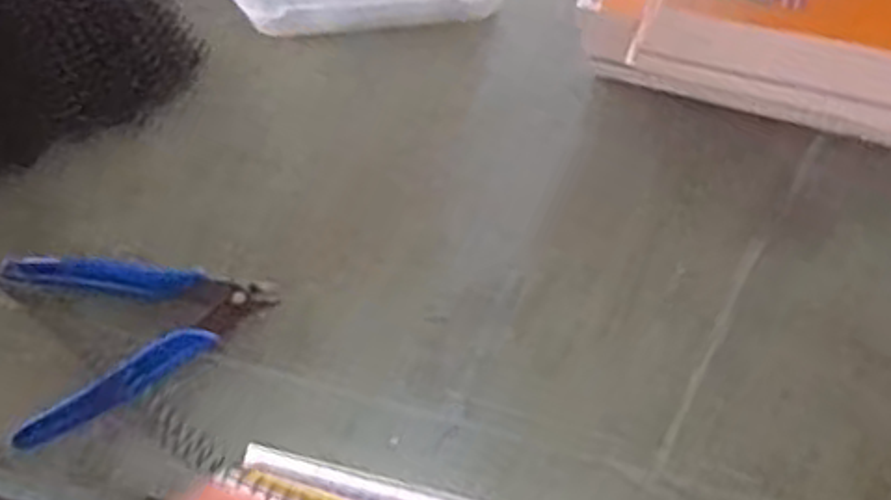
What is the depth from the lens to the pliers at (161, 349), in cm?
51.2
